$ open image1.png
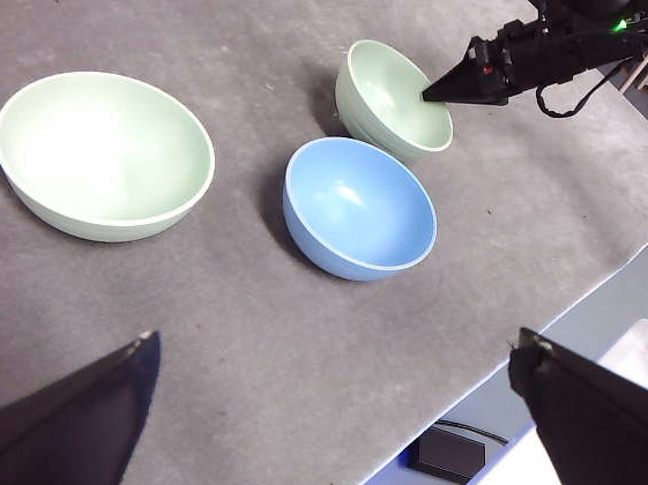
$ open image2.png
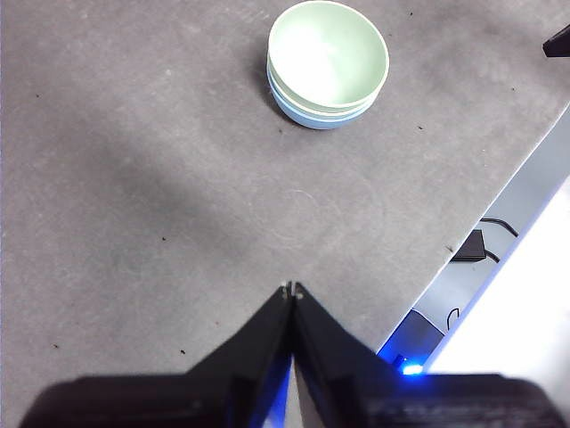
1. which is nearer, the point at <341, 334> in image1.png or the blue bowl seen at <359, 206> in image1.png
the point at <341, 334> in image1.png
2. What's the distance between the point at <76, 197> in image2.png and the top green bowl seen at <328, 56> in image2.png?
353 millimeters
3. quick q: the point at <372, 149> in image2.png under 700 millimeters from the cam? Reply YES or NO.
YES
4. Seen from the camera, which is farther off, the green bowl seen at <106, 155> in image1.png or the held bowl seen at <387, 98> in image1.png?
the held bowl
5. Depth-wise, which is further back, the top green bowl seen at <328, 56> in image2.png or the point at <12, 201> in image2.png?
the top green bowl seen at <328, 56> in image2.png
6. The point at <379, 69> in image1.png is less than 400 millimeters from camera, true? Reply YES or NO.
NO
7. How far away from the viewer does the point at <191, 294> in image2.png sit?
438 millimeters
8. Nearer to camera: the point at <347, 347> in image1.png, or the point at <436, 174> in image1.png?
the point at <347, 347> in image1.png
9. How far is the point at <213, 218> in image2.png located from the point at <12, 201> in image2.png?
222 millimeters
